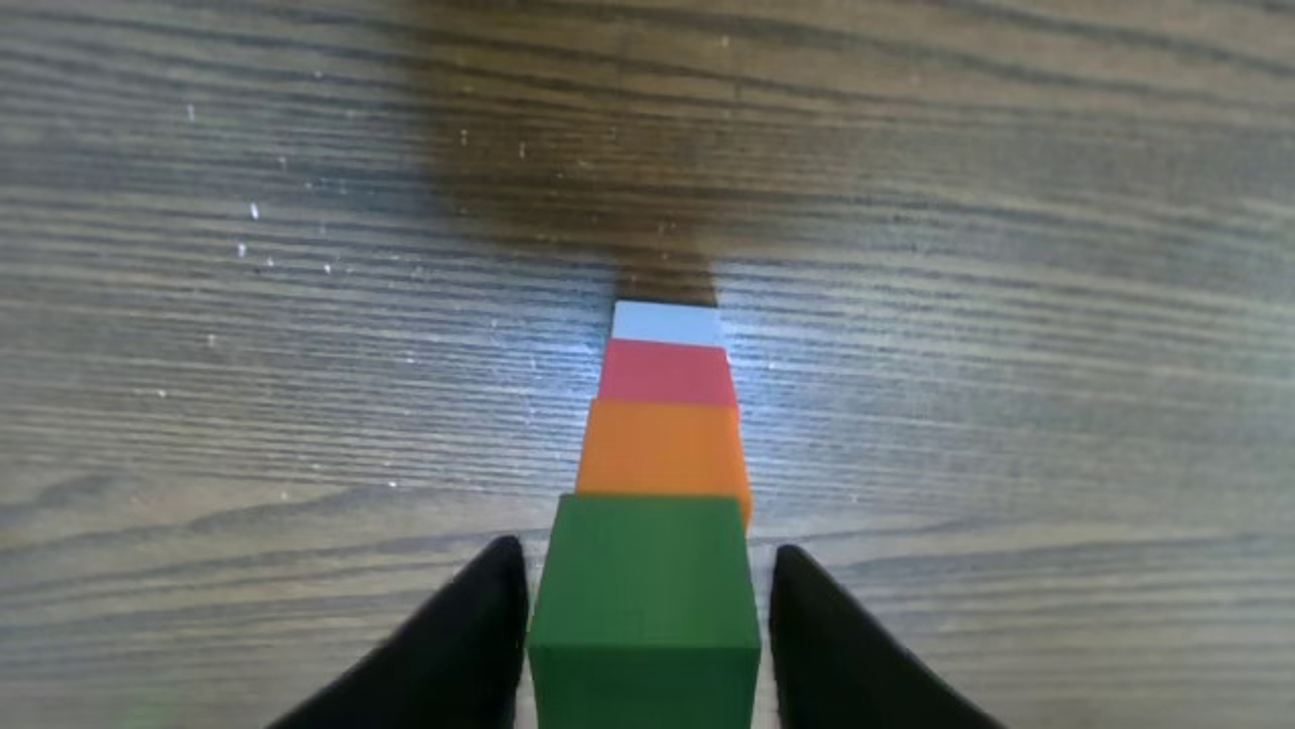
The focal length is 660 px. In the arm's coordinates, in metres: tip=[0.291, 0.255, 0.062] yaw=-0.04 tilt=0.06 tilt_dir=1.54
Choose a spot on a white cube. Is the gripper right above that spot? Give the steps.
White cube: pixel (664, 322)
Where the gripper would land: (646, 574)
Error right in the image ≈ 0.003 m
Error up in the image ≈ 0.014 m
Image right, in the arm's axes = (cos(yaw), sin(yaw)) = (cos(-0.04), sin(-0.04)) = (0.999, -0.040)
Image up, in the arm's axes = (-sin(yaw), cos(yaw)) = (0.040, 0.999)
Move = error right * image right + error up * image up = 0.003 * (0.999, -0.040) + 0.014 * (0.040, 0.999) = (0.004, 0.014) m
Goal = tip + move = (0.291, 0.255) + (0.004, 0.014) = (0.295, 0.269) m
Distance to move = sqrt(0.004^2 + 0.014^2) = 0.015 m
Lined up (within 0.02 m)? 0.015 < 0.02, so yes
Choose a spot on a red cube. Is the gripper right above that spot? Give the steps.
Red cube: pixel (664, 373)
Where the gripper would land: (646, 574)
Error right in the image ≈ 0.002 m
Error up in the image ≈ 0.015 m
Image right, in the arm's axes = (cos(yaw), sin(yaw)) = (cos(-0.04), sin(-0.04)) = (0.999, -0.040)
Image up, in the arm's axes = (-sin(yaw), cos(yaw)) = (0.040, 0.999)
Move = error right * image right + error up * image up = 0.002 * (0.999, -0.040) + 0.015 * (0.040, 0.999) = (0.003, 0.015) m
Goal = tip + move = (0.291, 0.255) + (0.003, 0.015) = (0.294, 0.270) m
Distance to move = sqrt(0.003^2 + 0.015^2) = 0.015 m
Lined up (within 0.02 m)? 0.015 < 0.02, so yes
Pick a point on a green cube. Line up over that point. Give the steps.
Green cube: pixel (646, 578)
Where the gripper would land: (646, 574)
Error right in the image ≈ 0.001 m
Error up in the image ≈ 0.011 m
Image right, in the arm's axes = (cos(yaw), sin(yaw)) = (cos(-0.04), sin(-0.04)) = (0.999, -0.040)
Image up, in the arm's axes = (-sin(yaw), cos(yaw)) = (0.040, 0.999)
Move = error right * image right + error up * image up = 0.001 * (0.999, -0.040) + 0.011 * (0.040, 0.999) = (0.001, 0.011) m
Goal = tip + move = (0.291, 0.255) + (0.001, 0.011) = (0.292, 0.266) m
Distance to move = sqrt(0.001^2 + 0.011^2) = 0.011 m
Lined up already (within 0.02 m)? 0.011 < 0.02, so yes
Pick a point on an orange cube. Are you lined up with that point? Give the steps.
Orange cube: pixel (662, 450)
Where the gripper would land: (646, 574)
Error right in the image ≈ 0.002 m
Error up in the image ≈ 0.013 m
Image right, in the arm's axes = (cos(yaw), sin(yaw)) = (cos(-0.04), sin(-0.04)) = (0.999, -0.040)
Image up, in the arm's axes = (-sin(yaw), cos(yaw)) = (0.040, 0.999)
Move = error right * image right + error up * image up = 0.002 * (0.999, -0.040) + 0.013 * (0.040, 0.999) = (0.003, 0.013) m
Goal = tip + move = (0.291, 0.255) + (0.003, 0.013) = (0.294, 0.268) m
Distance to move = sqrt(0.003^2 + 0.013^2) = 0.013 m
Lined up (within 0.02 m)? 0.013 < 0.02, so yes
